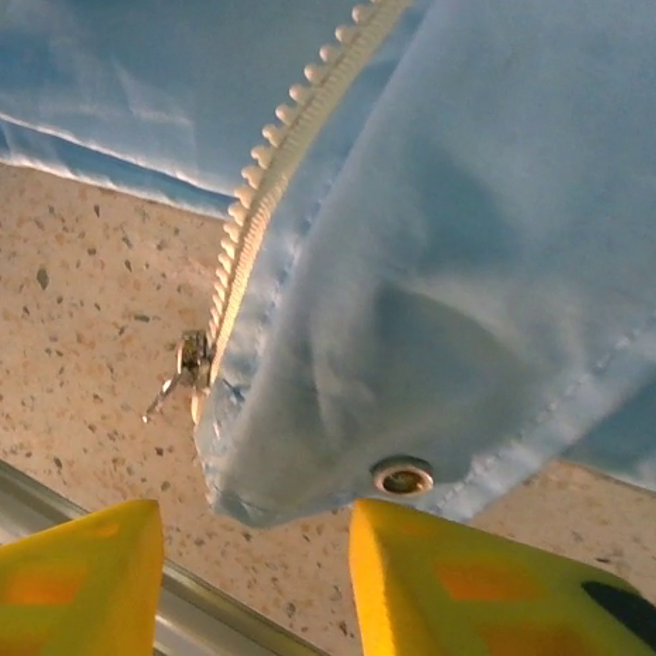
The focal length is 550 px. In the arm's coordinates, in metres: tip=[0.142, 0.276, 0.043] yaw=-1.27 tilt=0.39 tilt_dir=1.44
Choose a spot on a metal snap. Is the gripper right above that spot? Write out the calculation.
Metal snap: pixel (401, 476)
Where the gripper would land: (307, 435)
Gap right in the image ≈ 0.022 m
Gap up in the image ≈ 0.004 m
Image right, in the arm's axes = (cos(yaw), sin(yaw)) = (cos(-1.27), sin(-1.27)) = (0.296, -0.955)
Image up, in the arm's axes = (-sin(yaw), cos(yaw)) = (0.955, 0.296)
Move = gap right · image right + gap up · image up = 0.022 · (0.296, -0.955) + 0.004 · (0.955, 0.296) = (0.010, -0.020) m
Goal = tip + move = (0.142, 0.276) + (0.010, -0.020) = (0.152, 0.256) m
Distance to move = √(0.010² + (-0.020)²) = 0.022 m
Lined up (within 0.02 m)? 0.022 ≥ 0.02, so no
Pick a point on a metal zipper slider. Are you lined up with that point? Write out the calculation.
Metal zipper slider: pixel (193, 360)
Where the gripper would land: (307, 435)
Gap right in the image ≈ -0.026 m
Gap up in the image ≈ 0.015 m
Image right, in the arm's axes = (cos(yaw), sin(yaw)) = (cos(-1.27), sin(-1.27)) = (0.296, -0.955)
Image up, in the arm's axes = (-sin(yaw), cos(yaw)) = (0.955, 0.296)
Move = gap right · image right + gap up · image up = -0.026 · (0.296, -0.955) + 0.015 · (0.955, 0.296) = (0.007, 0.029) m
Goal = tip + move = (0.142, 0.276) + (0.007, 0.029) = (0.149, 0.305) m
Distance to move = √(0.007² + 0.029²) = 0.030 m
Lined up (within 0.02 m)? 0.030 ≥ 0.02, so no
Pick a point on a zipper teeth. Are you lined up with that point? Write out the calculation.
Zipper teeth: pixel (268, 175)
Where the gripper would land: (307, 435)
Gap right in the image ≈ -0.001 m
Gap up in the image ≈ 0.057 m
Image right, in the arm's axes = (cos(yaw), sin(yaw)) = (cos(-1.27), sin(-1.27)) = (0.296, -0.955)
Image up, in the arm's axes = (-sin(yaw), cos(yaw)) = (0.955, 0.296)
Move = gap right · image right + gap up · image up = -0.001 · (0.296, -0.955) + 0.057 · (0.955, 0.296) = (0.054, 0.018) m
Goal = tip + move = (0.142, 0.276) + (0.054, 0.018) = (0.196, 0.294) m
Distance to move = √(0.054² + 0.018²) = 0.057 m
Lined up (within 0.02 m)? 0.057 ≥ 0.02, so no
